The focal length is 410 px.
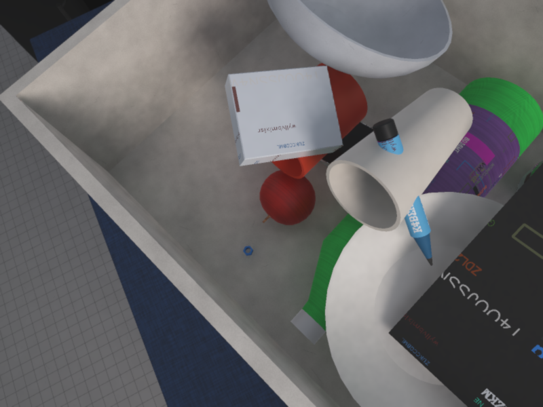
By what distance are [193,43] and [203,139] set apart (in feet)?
0.37

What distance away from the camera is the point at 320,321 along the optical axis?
36.8 centimetres

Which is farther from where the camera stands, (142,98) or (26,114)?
(142,98)

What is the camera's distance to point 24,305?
126.0 cm

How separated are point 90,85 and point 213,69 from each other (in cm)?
17.3

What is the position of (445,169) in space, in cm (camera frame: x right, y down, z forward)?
(15.9, -3.1, 37.2)

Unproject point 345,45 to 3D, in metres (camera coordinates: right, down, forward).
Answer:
(0.056, -0.121, 0.310)

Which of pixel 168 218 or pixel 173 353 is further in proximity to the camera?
pixel 168 218

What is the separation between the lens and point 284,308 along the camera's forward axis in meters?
0.43

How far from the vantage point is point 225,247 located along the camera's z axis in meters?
0.46

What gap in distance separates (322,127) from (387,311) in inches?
6.43

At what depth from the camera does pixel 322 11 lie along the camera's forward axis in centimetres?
41.5

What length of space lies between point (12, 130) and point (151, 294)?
135.0 centimetres

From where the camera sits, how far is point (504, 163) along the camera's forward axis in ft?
1.27

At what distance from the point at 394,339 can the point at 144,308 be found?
0.27 m

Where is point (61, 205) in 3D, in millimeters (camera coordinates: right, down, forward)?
(-701, 8, 1357)

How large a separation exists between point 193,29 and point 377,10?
0.660ft

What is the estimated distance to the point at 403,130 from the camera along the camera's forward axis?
0.982 feet

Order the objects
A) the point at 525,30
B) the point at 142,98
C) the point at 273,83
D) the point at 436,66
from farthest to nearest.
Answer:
the point at 436,66, the point at 142,98, the point at 525,30, the point at 273,83

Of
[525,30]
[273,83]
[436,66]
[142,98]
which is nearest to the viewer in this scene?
[273,83]

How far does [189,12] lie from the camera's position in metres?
0.43

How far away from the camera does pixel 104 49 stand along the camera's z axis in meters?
0.38
